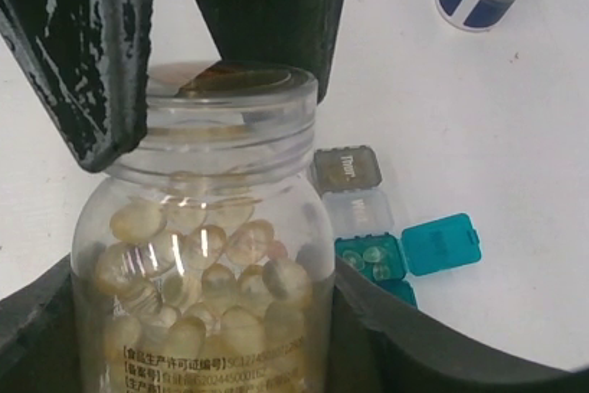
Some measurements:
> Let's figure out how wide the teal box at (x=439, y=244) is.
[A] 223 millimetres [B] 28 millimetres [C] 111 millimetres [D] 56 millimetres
[B] 28 millimetres
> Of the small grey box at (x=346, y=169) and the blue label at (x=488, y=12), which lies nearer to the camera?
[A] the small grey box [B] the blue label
[A] the small grey box
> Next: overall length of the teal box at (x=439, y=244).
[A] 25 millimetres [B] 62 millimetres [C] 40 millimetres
[C] 40 millimetres
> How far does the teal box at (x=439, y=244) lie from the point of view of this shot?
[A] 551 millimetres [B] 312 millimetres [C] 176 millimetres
[B] 312 millimetres
